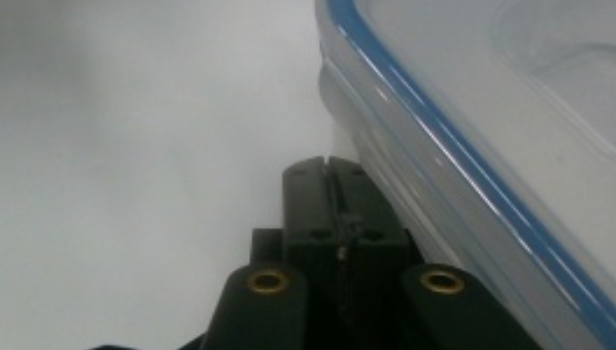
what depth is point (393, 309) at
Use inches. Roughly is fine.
3
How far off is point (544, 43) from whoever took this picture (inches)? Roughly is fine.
7
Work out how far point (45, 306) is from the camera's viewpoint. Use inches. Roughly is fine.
5
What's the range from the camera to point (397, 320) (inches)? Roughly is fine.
3
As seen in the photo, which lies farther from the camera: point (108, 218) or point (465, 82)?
point (465, 82)
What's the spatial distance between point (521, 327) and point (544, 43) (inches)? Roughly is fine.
5
